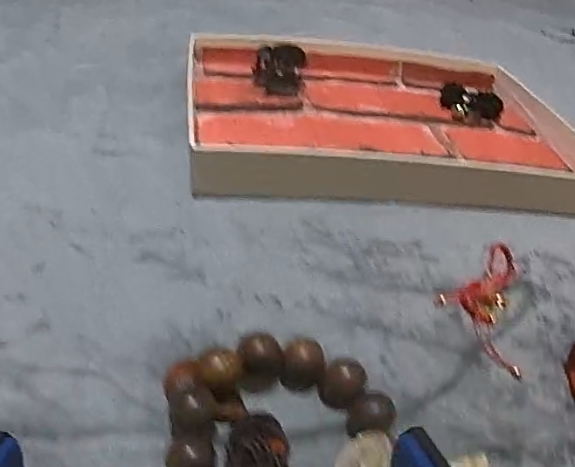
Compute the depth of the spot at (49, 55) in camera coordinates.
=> Maybe 51.5 centimetres.
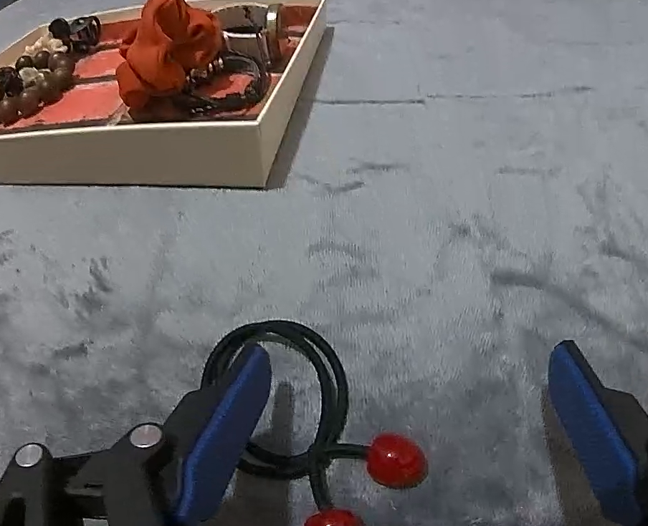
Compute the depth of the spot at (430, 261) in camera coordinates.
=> Maybe 16.9 centimetres.
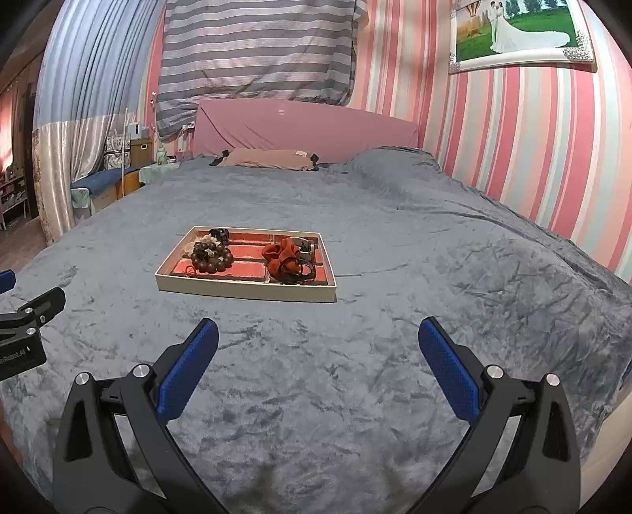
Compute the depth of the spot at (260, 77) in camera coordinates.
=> Maybe 163.1 centimetres.
